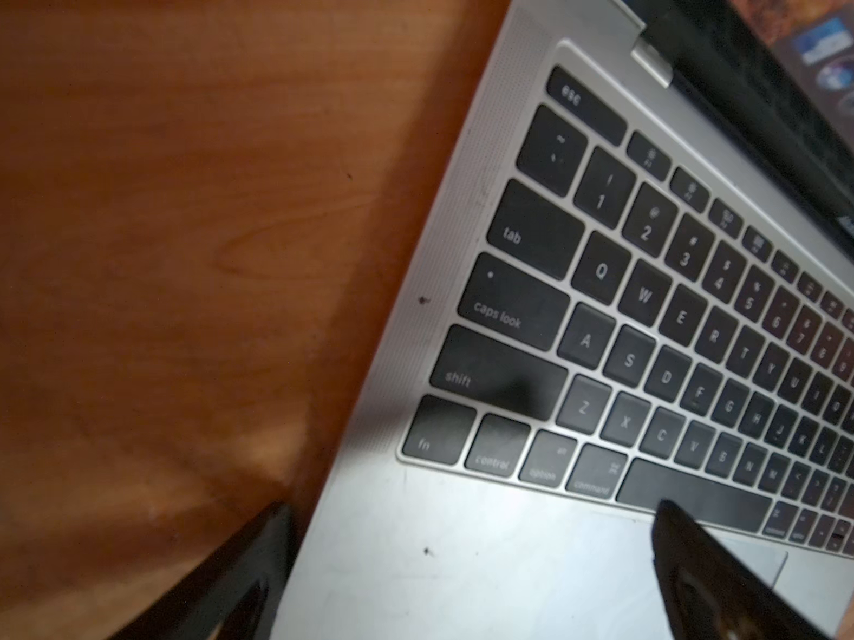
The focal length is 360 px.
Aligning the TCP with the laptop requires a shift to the right.
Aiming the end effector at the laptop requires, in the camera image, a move up.
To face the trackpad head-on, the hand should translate 5.1 centimetres to the right and 6.6 centimetres down.
